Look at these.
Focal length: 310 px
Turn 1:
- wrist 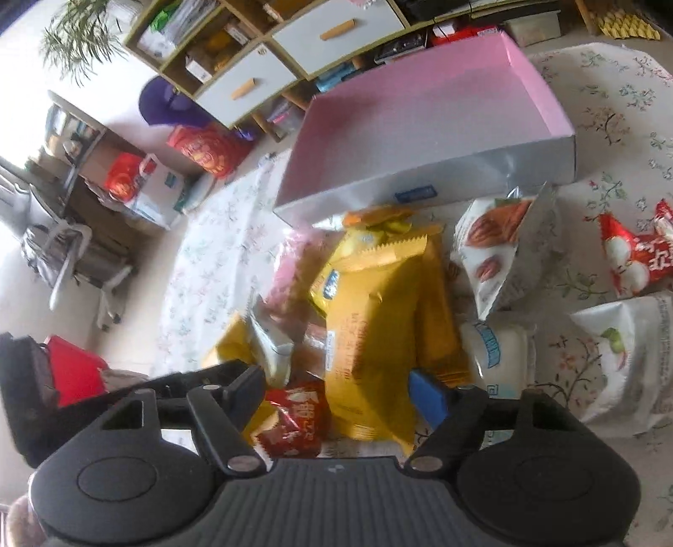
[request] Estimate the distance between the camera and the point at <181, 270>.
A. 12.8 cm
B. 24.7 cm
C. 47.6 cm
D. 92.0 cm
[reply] C.
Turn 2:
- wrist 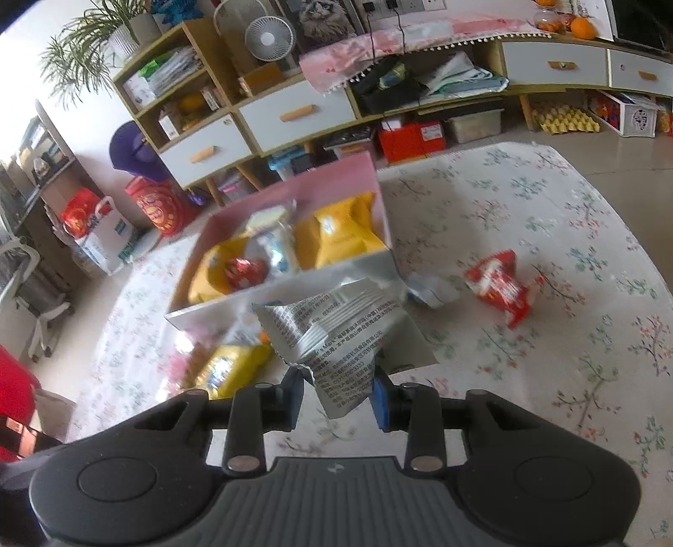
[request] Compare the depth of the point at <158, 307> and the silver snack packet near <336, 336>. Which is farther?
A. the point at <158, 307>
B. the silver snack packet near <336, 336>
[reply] A.
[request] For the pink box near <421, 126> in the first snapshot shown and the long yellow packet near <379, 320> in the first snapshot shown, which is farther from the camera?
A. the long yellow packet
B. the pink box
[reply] B.
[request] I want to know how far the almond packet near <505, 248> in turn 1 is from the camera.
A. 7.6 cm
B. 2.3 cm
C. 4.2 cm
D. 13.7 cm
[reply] D.
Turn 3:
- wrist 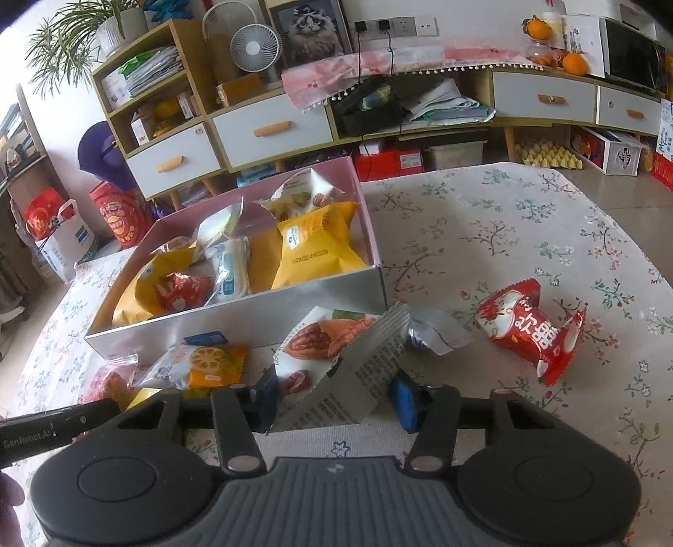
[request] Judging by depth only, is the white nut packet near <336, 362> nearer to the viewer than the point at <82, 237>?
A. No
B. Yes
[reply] B.
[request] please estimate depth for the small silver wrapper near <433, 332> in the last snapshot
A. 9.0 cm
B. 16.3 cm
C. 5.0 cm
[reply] B.
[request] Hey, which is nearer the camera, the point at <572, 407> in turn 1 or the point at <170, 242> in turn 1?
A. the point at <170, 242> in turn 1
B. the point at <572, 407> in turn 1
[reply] B.
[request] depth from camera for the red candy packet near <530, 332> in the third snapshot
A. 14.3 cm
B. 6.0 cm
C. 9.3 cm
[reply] A.
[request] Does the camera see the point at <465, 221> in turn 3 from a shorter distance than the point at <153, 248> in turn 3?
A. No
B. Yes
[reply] B.
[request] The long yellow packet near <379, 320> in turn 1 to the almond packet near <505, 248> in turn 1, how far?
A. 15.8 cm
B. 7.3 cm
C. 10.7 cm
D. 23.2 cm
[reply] B.
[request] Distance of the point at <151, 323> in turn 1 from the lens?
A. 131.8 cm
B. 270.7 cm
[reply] A.
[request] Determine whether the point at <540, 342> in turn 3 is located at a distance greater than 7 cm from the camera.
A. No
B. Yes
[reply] B.
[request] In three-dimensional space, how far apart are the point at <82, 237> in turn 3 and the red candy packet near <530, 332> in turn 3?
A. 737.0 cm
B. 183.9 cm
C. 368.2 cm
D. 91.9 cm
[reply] B.
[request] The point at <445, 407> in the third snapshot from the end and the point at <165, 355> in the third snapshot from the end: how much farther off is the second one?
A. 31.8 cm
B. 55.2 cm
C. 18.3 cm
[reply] A.
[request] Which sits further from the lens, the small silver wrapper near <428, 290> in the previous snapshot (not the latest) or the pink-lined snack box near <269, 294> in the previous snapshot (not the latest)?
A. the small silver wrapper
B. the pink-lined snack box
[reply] B.
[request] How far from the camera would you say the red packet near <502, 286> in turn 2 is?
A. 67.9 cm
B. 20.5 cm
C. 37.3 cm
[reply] B.
